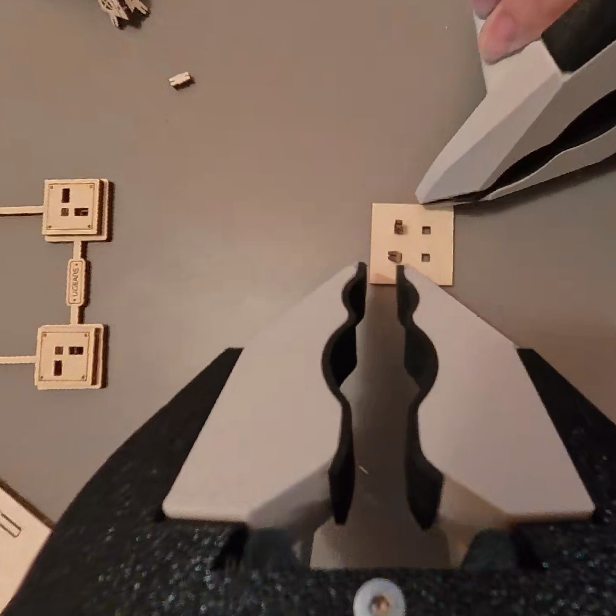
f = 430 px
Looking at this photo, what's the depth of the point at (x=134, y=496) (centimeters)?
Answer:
7.2 cm
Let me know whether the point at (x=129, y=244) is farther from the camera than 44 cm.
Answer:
No
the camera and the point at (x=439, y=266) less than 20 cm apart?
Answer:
Yes
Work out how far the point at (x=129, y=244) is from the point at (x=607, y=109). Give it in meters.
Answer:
0.182 m
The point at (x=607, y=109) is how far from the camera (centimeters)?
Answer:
12.3 cm
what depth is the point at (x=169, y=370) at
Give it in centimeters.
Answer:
18.1 cm
